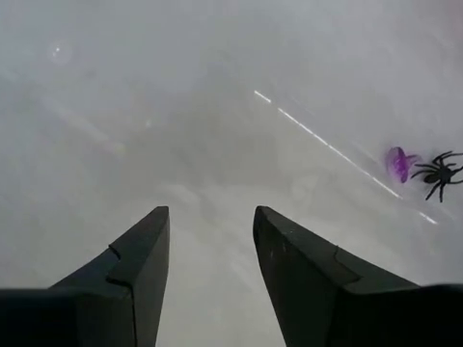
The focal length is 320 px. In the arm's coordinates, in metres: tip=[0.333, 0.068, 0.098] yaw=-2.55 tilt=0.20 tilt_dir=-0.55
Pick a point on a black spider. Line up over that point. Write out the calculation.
Black spider: pixel (441, 173)
Spot straight below the gripper: (218, 173)
Error right in the image ≈ 0.147 m
Error up in the image ≈ 0.001 m
Image right, in the arm's axes = (cos(yaw), sin(yaw)) = (cos(-2.55), sin(-2.55)) = (-0.830, -0.558)
Image up, in the arm's axes = (-sin(yaw), cos(yaw)) = (0.558, -0.830)
Move = error right × image right + error up × image up = 0.147 × (-0.830, -0.558) + 0.001 × (0.558, -0.830) = (-0.121, -0.083) m
Goal = tip + move = (0.333, 0.068) + (-0.121, -0.083) = (0.212, -0.015) m
Length of the move = √((-0.121)² + (-0.083)²) = 0.147 m
Lined up to begin with (within 0.02 m)? 0.147 ≥ 0.02, so no
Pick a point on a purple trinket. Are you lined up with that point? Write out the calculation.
Purple trinket: pixel (400, 163)
Spot straight below the gripper: (218, 173)
Error right in the image ≈ 0.119 m
Error up in the image ≈ 0.007 m
Image right, in the arm's axes = (cos(yaw), sin(yaw)) = (cos(-2.55), sin(-2.55)) = (-0.830, -0.558)
Image up, in the arm's axes = (-sin(yaw), cos(yaw)) = (0.558, -0.830)
Move = error right × image right + error up × image up = 0.119 × (-0.830, -0.558) + 0.007 × (0.558, -0.830) = (-0.095, -0.072) m
Goal = tip + move = (0.333, 0.068) + (-0.095, -0.072) = (0.238, -0.004) m
Length of the move = √((-0.095)² + (-0.072)²) = 0.119 m
Lined up (within 0.02 m)? 0.119 ≥ 0.02, so no
